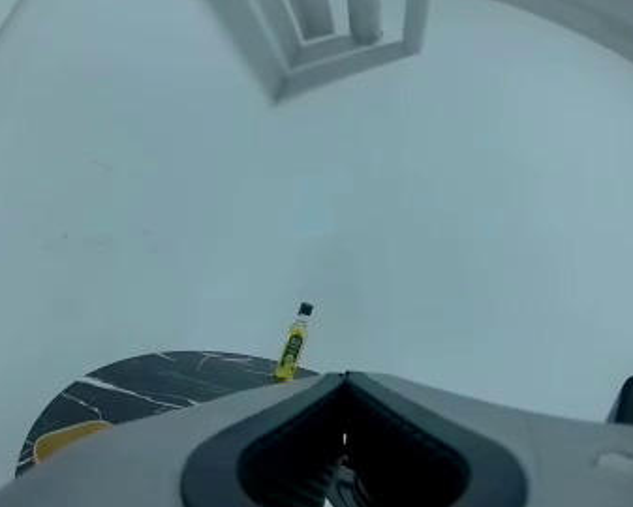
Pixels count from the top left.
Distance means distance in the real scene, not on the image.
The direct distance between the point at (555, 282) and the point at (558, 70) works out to 991 mm.
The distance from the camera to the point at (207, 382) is 594 mm.
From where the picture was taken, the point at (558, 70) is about 879 mm away.
